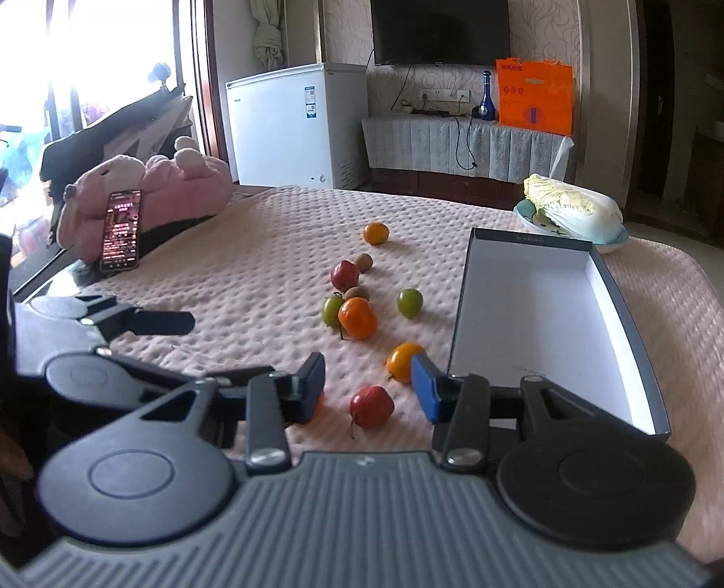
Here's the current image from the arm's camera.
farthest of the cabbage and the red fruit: cabbage
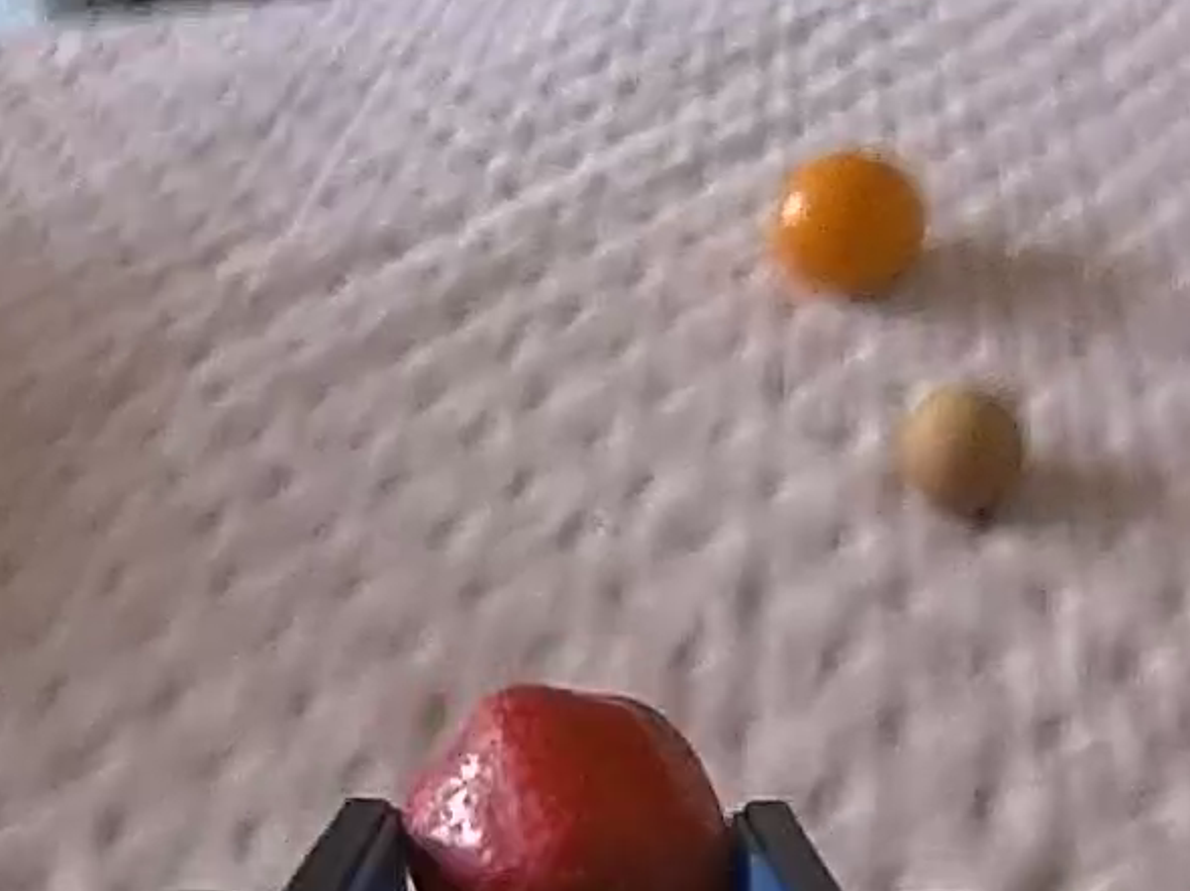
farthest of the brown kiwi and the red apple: brown kiwi
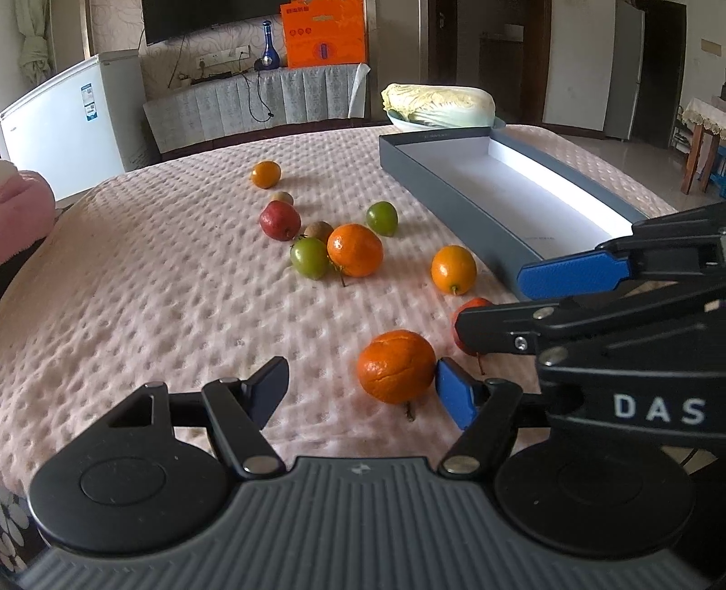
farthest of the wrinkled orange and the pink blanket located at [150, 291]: pink blanket
